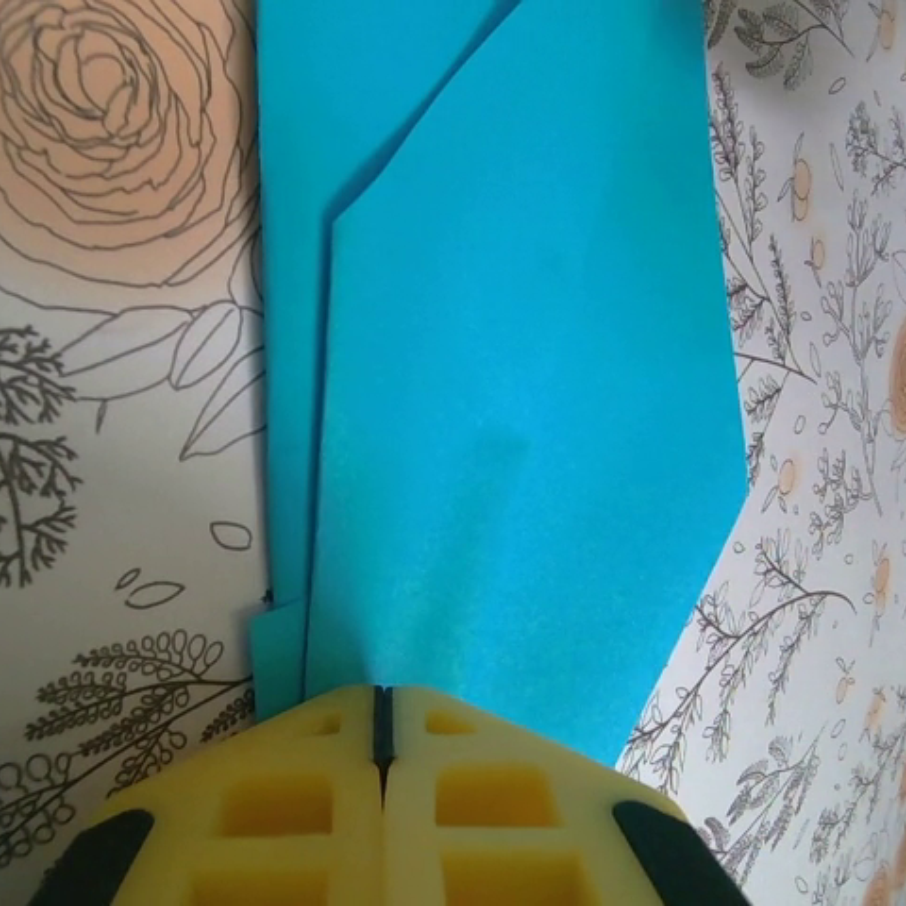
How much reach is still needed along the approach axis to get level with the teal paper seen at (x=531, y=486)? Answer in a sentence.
The teal paper seen at (x=531, y=486) lies ahead of the gripper tips, along the gripper axis, by 25 mm.
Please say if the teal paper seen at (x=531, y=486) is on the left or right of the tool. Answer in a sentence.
Measured against the claw, the teal paper seen at (x=531, y=486) lies right.
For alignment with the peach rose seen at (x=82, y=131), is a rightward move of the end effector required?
no
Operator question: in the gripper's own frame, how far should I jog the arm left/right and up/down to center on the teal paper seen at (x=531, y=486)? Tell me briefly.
Shift 22 mm to the right and 21 mm up.
